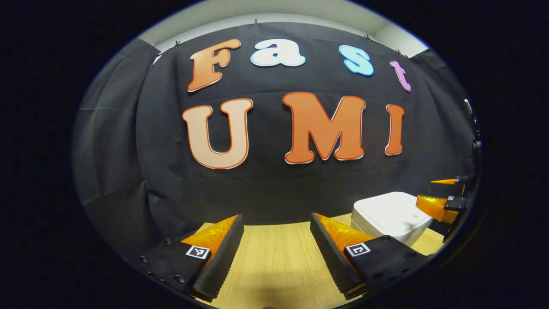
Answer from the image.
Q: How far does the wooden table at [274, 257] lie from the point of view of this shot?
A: It's 395 millimeters away.
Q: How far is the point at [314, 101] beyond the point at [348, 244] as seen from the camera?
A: It's 406 millimeters farther away.
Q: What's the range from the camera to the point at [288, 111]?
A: It's roughly 486 millimeters from the lens.
